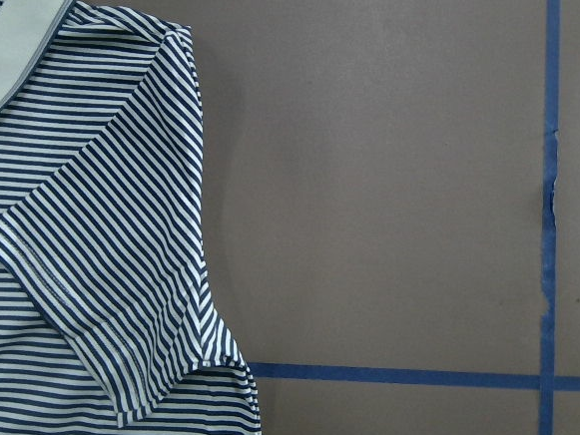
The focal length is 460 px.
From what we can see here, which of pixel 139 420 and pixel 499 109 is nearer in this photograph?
pixel 139 420

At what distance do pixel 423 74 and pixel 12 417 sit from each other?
362 mm

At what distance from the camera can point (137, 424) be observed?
29.5cm

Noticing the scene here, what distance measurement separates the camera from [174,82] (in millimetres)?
297

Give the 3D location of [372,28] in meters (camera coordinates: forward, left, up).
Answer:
(0.332, -0.060, 0.136)

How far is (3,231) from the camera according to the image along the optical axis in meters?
0.304

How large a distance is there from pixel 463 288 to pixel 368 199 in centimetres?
9.0

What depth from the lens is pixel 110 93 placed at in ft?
1.049

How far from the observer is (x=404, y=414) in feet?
1.029

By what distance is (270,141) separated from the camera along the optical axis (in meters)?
0.324

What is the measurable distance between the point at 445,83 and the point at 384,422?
9.46 inches

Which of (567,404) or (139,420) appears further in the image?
(567,404)

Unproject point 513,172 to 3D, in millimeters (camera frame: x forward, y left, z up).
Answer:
(329, -159, 32)

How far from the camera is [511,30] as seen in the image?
0.337 meters

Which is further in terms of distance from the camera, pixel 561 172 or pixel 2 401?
pixel 561 172

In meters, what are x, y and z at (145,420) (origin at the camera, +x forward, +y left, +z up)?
(0.295, 0.093, -0.130)

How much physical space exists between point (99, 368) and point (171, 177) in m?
0.132

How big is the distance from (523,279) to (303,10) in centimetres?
24.6

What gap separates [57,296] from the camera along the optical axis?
0.298 metres

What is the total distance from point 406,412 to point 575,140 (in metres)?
0.227

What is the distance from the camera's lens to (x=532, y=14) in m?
0.339
